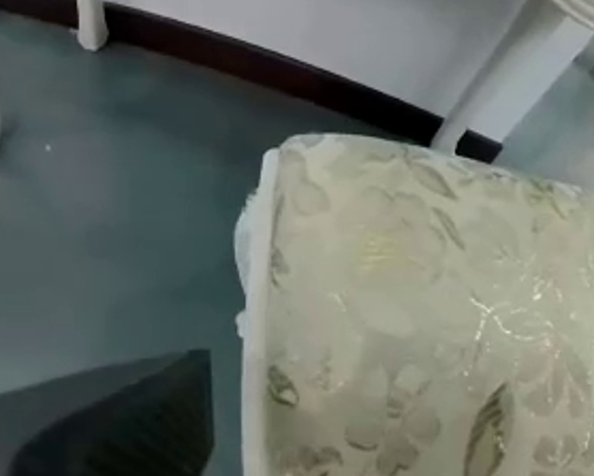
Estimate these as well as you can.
The spot at pixel (392, 5) lies at roughly 54.3 cm from the camera.
From the viewpoint of this photo, the spot at pixel (259, 62) is 74.3 cm away.
Judging by eye, the spot at pixel (556, 171) is 30.4 cm from the camera.
The distance from the camera to the spot at pixel (387, 48) is 62.3 cm.
